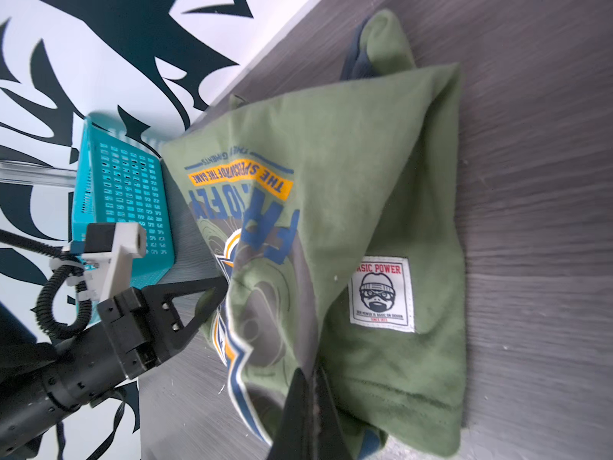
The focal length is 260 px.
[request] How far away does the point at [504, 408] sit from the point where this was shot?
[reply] 118 mm
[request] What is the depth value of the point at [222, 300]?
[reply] 270 mm
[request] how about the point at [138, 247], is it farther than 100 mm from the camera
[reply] yes
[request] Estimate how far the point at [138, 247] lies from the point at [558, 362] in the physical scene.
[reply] 318 mm
